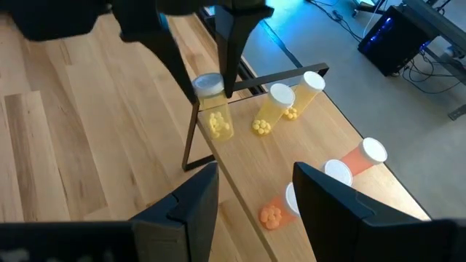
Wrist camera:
required lateral move for the yellow medicine bottle at (x=207, y=84) ... left
Euclidean distance to the white cap at (x=280, y=92) from fingertips (cm) ... 13.8
the pink bottle at (x=368, y=156) offset from gripper (L/R) (cm; count right as positive) ... 11.1
